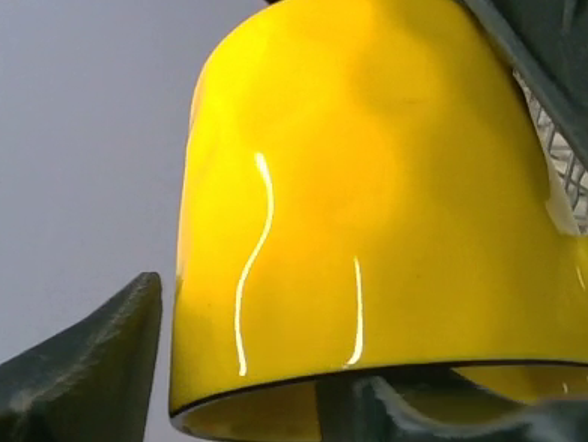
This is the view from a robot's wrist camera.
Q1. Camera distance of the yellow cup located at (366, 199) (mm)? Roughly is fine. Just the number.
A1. 97

